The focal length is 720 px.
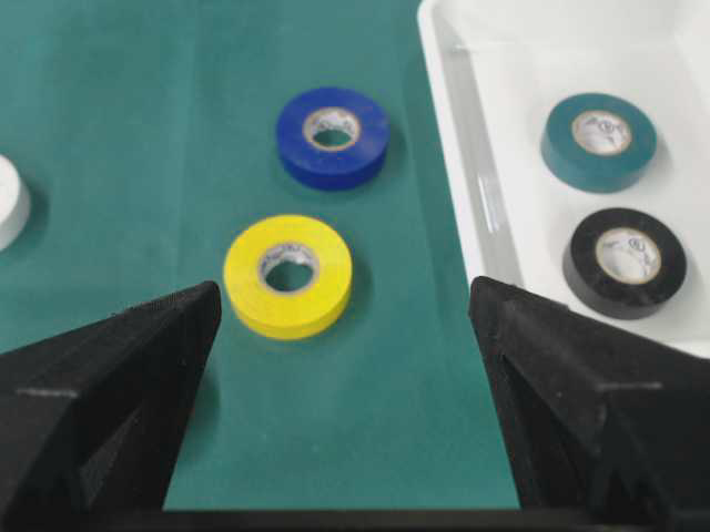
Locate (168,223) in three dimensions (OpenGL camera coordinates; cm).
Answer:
(-11.2, 3.4, -44.4)

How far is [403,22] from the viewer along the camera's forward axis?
0.53 m

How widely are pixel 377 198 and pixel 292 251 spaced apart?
6.8 cm

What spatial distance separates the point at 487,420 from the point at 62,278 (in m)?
0.26

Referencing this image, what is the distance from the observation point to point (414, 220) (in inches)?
17.60

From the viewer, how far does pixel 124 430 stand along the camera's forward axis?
126mm

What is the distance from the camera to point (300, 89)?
0.50 metres

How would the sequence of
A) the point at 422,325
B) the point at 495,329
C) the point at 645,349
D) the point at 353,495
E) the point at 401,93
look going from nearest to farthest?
the point at 645,349 → the point at 495,329 → the point at 353,495 → the point at 422,325 → the point at 401,93

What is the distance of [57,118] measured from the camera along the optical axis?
0.48 metres

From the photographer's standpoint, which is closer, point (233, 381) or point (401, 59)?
point (233, 381)

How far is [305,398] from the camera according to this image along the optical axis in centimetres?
38.9

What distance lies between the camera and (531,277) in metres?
0.43

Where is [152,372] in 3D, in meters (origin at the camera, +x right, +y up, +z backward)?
(-0.032, -0.015, -0.117)

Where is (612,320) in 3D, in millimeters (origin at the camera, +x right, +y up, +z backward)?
(150, -25, -411)

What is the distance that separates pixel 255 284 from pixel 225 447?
91mm

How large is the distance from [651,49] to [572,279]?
0.22 meters

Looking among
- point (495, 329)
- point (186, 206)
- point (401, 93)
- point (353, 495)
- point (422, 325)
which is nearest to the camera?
point (495, 329)

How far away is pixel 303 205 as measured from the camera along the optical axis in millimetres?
452

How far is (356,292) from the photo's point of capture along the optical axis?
421 mm

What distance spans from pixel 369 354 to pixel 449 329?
0.158 feet

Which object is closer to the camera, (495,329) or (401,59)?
(495,329)

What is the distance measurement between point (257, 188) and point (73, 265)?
12.0cm

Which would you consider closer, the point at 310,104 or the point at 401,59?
the point at 310,104
